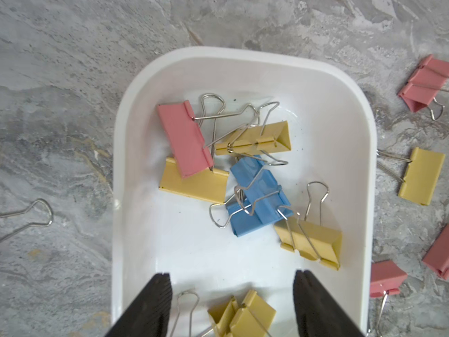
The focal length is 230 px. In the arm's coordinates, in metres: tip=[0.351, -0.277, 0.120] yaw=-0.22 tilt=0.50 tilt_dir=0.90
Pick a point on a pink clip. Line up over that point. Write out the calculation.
Pink clip: at (193, 158)
Going straight down, the gripper lands at: (204, 211)
Gap right in the picture ≈ -0.010 m
Gap up in the picture ≈ 0.043 m
Picture right, in the arm's axes = (cos(yaw), sin(yaw)) = (cos(-0.22), sin(-0.22)) = (0.976, -0.218)
Picture up, in the arm's axes = (-sin(yaw), cos(yaw)) = (0.218, 0.976)
Move = gap right × picture right + gap up × picture up = -0.010 × (0.976, -0.218) + 0.043 × (0.218, 0.976) = (0.000, 0.044) m
New position = tip + move = (0.351, -0.277) + (0.000, 0.044) = (0.351, -0.233) m
Length of the move = √(0.000² + 0.044²) = 0.044 m
Lined up before moving (within 0.02 m)? 0.044 ≥ 0.02, so no
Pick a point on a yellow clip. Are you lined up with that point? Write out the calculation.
Yellow clip: at (205, 186)
Going straight down, the gripper lands at: (204, 211)
Gap right in the picture ≈ -0.001 m
Gap up in the picture ≈ 0.022 m
Picture right, in the arm's axes = (cos(yaw), sin(yaw)) = (cos(-0.22), sin(-0.22)) = (0.976, -0.218)
Picture up, in the arm's axes = (-sin(yaw), cos(yaw)) = (0.218, 0.976)
Move = gap right × picture right + gap up × picture up = -0.001 × (0.976, -0.218) + 0.022 × (0.218, 0.976) = (0.004, 0.022) m
New position = tip + move = (0.351, -0.277) + (0.004, 0.022) = (0.355, -0.255) m
Length of the move = √(0.004² + 0.022²) = 0.022 m
Lined up (within 0.02 m)? 0.022 ≥ 0.02, so no
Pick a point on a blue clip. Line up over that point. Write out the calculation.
Blue clip: at (250, 166)
Going straight down, the gripper lands at: (204, 211)
Gap right in the picture ≈ 0.034 m
Gap up in the picture ≈ 0.035 m
Picture right, in the arm's axes = (cos(yaw), sin(yaw)) = (cos(-0.22), sin(-0.22)) = (0.976, -0.218)
Picture up, in the arm's axes = (-sin(yaw), cos(yaw)) = (0.218, 0.976)
Move = gap right × picture right + gap up × picture up = 0.034 × (0.976, -0.218) + 0.035 × (0.218, 0.976) = (0.041, 0.027) m
New position = tip + move = (0.351, -0.277) + (0.041, 0.027) = (0.392, -0.250) m
Length of the move = √(0.041² + 0.027²) = 0.049 m
Lined up before moving (within 0.02 m)? 0.049 ≥ 0.02, so no
